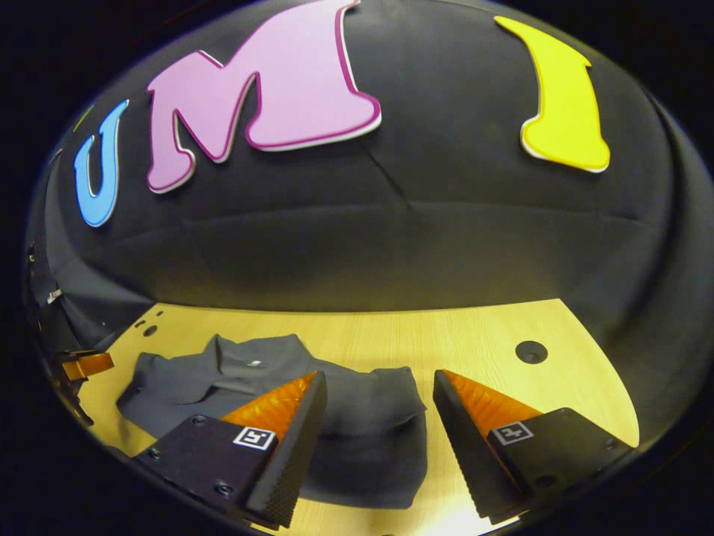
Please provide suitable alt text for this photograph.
A fisheye view of a two-fingered gripper above a dark garment on a wooden surface, with colourful letters on a black backdrop.

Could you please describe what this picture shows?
The picture shows a gripper with orange inserts facing a dark piece of clothing laid on a light wooden table, behind which blue, pink and yellow letters are displayed on black fabric.

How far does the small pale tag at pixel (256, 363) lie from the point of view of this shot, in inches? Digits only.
12.9

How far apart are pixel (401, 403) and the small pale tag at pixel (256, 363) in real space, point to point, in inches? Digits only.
9.1

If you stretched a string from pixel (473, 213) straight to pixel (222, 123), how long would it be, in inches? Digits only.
12.9

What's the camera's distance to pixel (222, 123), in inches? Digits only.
7.9

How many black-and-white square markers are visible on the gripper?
Two markers.

